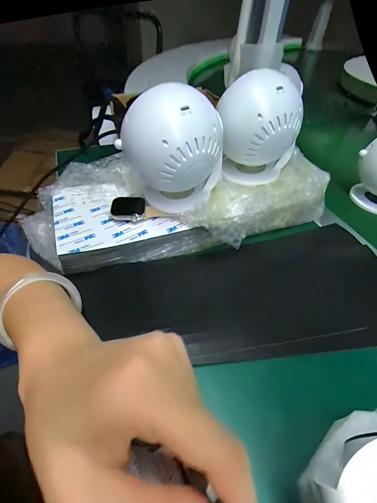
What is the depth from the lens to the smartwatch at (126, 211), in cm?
32.4
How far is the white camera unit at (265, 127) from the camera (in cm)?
33.4
